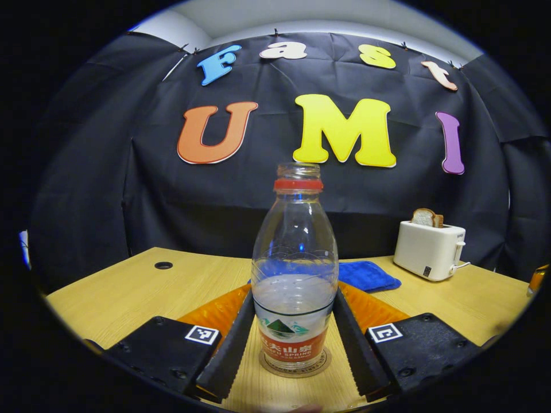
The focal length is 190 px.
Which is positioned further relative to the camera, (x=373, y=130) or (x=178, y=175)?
(x=178, y=175)

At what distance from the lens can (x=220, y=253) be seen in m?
0.615

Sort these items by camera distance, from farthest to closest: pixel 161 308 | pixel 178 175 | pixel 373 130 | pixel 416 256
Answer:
1. pixel 178 175
2. pixel 373 130
3. pixel 416 256
4. pixel 161 308

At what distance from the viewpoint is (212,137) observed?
59.6cm

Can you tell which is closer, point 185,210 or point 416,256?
point 416,256

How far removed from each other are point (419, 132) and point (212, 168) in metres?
0.767

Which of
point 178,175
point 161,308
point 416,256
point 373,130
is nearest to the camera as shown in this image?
point 161,308

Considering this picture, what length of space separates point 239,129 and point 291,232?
0.600 m

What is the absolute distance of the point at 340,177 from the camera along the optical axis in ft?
1.773

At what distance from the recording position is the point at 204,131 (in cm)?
60.1

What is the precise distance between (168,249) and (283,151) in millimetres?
617

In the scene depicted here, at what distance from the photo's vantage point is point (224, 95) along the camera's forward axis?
0.612 metres

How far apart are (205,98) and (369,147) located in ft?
2.270

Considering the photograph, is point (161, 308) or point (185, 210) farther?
point (185, 210)

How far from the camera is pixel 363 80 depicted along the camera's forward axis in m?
0.510

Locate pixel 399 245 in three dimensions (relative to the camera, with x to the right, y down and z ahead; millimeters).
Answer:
(393, 141, 476)

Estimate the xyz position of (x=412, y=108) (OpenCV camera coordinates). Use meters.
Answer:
(0.525, -0.456, 0.471)

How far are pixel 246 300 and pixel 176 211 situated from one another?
61.2 centimetres

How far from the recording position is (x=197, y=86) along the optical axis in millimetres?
630

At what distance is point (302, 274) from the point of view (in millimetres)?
100

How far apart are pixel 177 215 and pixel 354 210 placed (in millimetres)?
619

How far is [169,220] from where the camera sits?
0.626 m

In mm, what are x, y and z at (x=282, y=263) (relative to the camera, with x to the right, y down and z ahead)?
(4, 37, 101)
